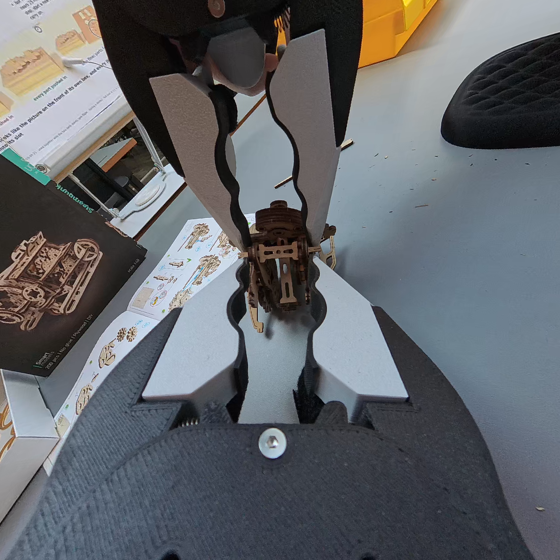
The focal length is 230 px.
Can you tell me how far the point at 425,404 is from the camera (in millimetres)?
61

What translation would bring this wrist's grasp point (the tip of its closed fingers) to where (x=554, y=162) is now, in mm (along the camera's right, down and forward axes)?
(186, -65, 6)

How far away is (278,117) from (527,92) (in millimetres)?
213

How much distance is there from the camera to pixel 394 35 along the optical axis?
32.2 cm

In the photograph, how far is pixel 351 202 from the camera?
22.4cm

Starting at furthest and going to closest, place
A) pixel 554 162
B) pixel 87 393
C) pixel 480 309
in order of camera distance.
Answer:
pixel 87 393, pixel 554 162, pixel 480 309

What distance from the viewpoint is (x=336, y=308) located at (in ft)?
0.304

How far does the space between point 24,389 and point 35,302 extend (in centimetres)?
9.9

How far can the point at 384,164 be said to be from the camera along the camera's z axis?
232 mm

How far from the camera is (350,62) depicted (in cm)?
9.2

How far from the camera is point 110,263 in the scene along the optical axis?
31.6 centimetres

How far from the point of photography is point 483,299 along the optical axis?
0.134 m

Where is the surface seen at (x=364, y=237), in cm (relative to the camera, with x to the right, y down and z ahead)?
(7.0, -3.5, 19.5)

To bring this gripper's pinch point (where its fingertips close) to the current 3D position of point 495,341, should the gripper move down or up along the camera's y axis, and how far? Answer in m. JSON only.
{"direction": "down", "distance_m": 0.046}

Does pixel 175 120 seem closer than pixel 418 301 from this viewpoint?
Yes

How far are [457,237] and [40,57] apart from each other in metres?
0.525

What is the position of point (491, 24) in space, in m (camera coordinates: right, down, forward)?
(0.253, -0.306, 0.281)

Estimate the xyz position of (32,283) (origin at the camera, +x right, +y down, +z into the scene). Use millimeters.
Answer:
(-276, 4, 261)

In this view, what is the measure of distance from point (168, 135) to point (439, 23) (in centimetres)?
47.8

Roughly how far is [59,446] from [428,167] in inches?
16.42

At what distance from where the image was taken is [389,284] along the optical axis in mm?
163

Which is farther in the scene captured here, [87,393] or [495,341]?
[87,393]

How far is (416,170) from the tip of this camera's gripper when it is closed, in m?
0.159

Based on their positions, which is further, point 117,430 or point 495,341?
point 495,341

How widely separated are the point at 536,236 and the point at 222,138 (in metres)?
0.187

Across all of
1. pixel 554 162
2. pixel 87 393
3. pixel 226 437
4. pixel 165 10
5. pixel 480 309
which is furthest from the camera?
pixel 87 393

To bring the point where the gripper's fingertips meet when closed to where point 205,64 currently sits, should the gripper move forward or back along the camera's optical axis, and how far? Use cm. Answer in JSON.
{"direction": "back", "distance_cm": 4.2}
